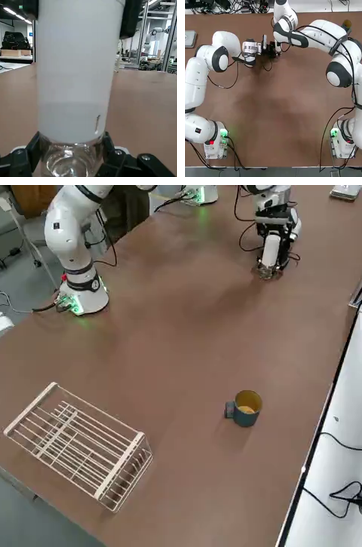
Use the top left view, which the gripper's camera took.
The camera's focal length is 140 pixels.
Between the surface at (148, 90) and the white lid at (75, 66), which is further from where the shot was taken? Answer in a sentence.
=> Depth comparison of the white lid at (75, 66) and the surface at (148, 90): the farther is the surface at (148, 90).
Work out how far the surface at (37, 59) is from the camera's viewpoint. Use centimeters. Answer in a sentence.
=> The camera sees the surface at (37, 59) at a depth of 11.3cm.
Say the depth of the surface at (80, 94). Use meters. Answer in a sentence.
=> The range from the camera to the surface at (80, 94) is 0.107m.
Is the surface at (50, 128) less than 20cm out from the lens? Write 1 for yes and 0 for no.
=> 1
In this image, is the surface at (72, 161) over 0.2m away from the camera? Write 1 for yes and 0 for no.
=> 0
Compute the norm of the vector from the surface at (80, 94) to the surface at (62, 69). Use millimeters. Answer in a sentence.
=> Taking depth into account, the surface at (80, 94) and the surface at (62, 69) are 22mm apart.
